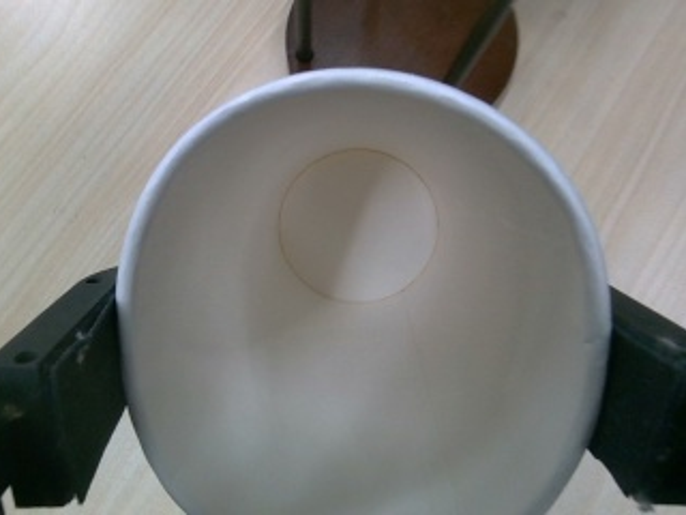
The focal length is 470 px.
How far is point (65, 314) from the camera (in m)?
0.07
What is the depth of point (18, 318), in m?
0.21
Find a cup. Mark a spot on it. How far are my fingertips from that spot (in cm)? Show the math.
Where the fingertips would meet: pixel (327, 288), depth ≈ 11.4 cm
Cup: pixel (363, 312), depth ≈ 13.8 cm
Ahead = object depth − fingertip depth = 13.8 − 11.4 = 2.4 cm
Right of the fingertips ≈ 1.3 cm
Down from the fingertips ≈ 0.9 cm
Distance = √(ahead² + right² + down²) = √(2.4² + 1.3² + 0.9²) = 2.9 cm
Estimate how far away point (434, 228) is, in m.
0.13
